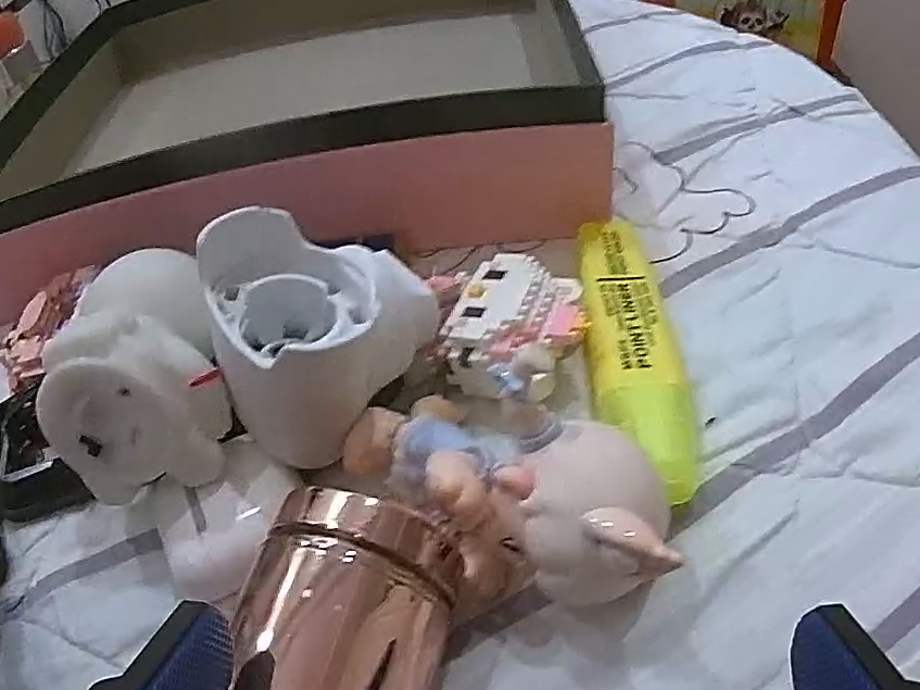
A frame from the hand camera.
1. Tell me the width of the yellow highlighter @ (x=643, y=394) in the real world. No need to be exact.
1 inch
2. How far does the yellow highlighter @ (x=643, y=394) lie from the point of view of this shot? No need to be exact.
7 inches
